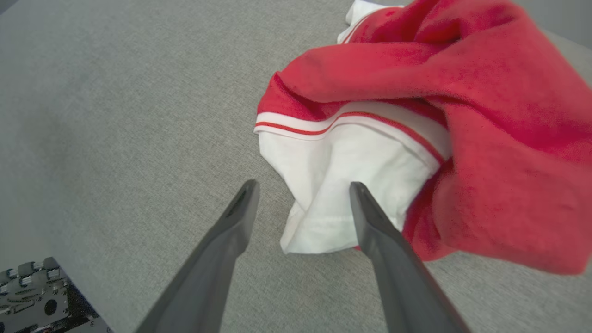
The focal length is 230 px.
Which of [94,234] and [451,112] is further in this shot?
[94,234]

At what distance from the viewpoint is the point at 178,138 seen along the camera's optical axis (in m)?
0.199

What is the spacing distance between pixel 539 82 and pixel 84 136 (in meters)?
0.326

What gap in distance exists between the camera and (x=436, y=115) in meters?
0.103

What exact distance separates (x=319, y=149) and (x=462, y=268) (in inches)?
4.92

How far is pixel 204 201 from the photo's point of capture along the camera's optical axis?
18.0cm

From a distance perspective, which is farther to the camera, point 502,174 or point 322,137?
point 322,137

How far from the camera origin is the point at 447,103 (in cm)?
8.4

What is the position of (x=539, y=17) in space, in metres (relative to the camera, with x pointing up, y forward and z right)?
(0.162, 0.228, 0.267)

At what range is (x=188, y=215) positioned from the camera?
0.178 meters

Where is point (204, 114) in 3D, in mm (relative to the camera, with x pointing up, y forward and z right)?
(47, 204, -83)

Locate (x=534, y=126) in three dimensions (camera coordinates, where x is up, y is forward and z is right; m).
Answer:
(0.014, 0.074, 0.082)

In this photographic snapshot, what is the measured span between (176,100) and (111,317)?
0.618 feet

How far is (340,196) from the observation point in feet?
0.369

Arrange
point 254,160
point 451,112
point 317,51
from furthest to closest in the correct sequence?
point 254,160 → point 317,51 → point 451,112

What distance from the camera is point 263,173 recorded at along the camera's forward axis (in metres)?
0.180

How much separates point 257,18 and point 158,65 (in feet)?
0.379

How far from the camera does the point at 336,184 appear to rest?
0.371ft

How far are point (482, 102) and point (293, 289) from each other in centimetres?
14.8

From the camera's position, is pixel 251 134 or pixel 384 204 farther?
pixel 251 134

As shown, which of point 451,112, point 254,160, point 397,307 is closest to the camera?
point 397,307

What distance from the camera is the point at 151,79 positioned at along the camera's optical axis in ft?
0.738

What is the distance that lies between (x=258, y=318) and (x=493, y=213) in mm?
150
